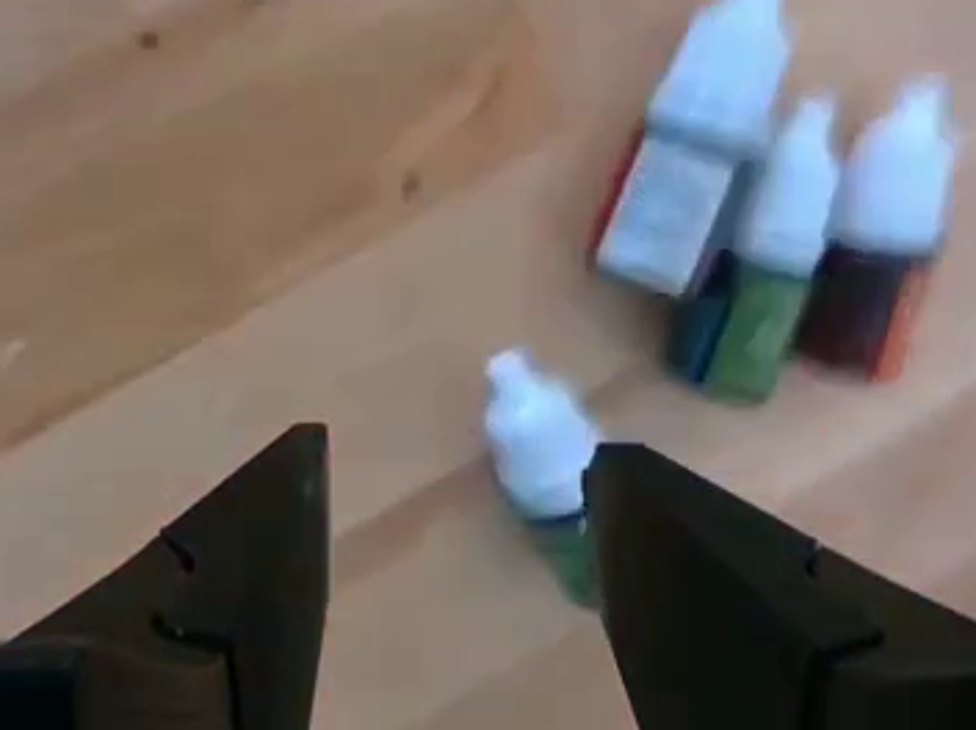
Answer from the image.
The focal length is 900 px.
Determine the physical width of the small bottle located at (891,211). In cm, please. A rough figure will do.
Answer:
~2 cm
